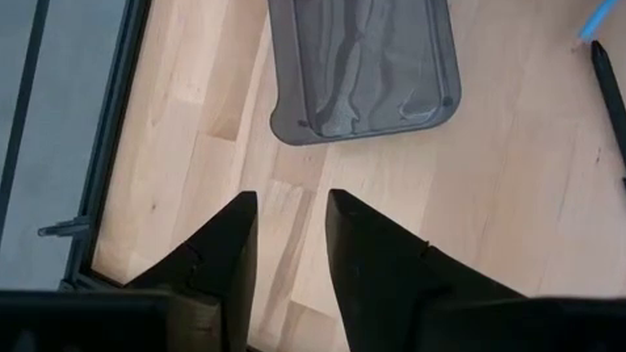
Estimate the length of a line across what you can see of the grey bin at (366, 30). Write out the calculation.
Actual size ≈ 15.0 cm
Edges: (271, 27), (446, 7)
Apparent size = √((446 - 271)² + (27 - 7)²) = 176 px
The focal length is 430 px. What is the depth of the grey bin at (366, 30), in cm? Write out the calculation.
Distance from the camera = focal length × actual size / apparent size = 430 × 15.0 / 176 = 36.6 cm
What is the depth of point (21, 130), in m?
1.848
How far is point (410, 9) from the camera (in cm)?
37.5
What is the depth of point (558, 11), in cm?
33.0
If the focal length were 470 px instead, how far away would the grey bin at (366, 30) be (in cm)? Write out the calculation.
Distance from the camera = focal length × actual size / apparent size = 470 × 15.0 / 176 = 40.1 cm
